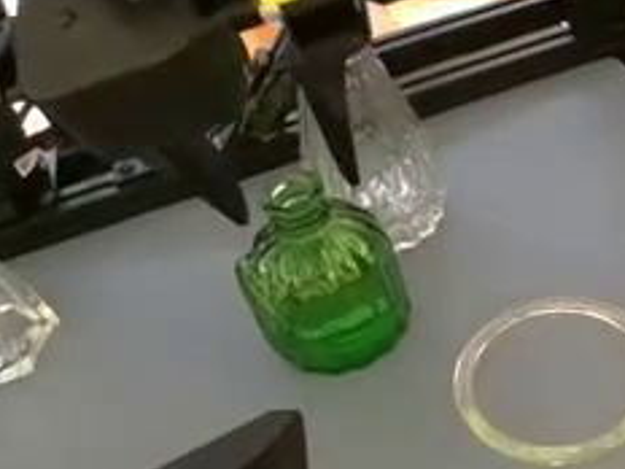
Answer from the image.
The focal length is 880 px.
Operator: Based on this photo, what's the distance between pixel (x=47, y=456) and pixel (x=367, y=281) in centimeters? Answer in JSON.
Robot: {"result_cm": 15.9}
Operator: Find the squat green vase and give the pixel. Answer in JSON.
Robot: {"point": [324, 284]}
